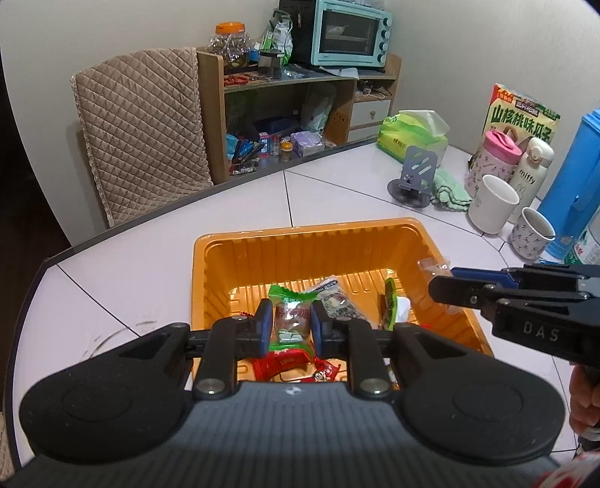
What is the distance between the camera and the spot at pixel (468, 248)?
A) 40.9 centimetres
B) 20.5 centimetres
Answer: A
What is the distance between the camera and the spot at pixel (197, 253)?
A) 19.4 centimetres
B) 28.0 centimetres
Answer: B
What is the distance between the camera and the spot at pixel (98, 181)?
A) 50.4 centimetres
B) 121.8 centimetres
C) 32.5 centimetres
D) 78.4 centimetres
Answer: D
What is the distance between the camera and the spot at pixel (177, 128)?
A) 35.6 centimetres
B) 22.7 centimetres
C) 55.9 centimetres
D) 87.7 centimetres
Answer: D
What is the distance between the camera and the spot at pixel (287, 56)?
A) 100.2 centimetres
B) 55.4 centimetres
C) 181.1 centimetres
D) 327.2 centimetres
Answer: A
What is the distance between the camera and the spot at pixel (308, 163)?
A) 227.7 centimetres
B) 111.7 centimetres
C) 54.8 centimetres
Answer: C
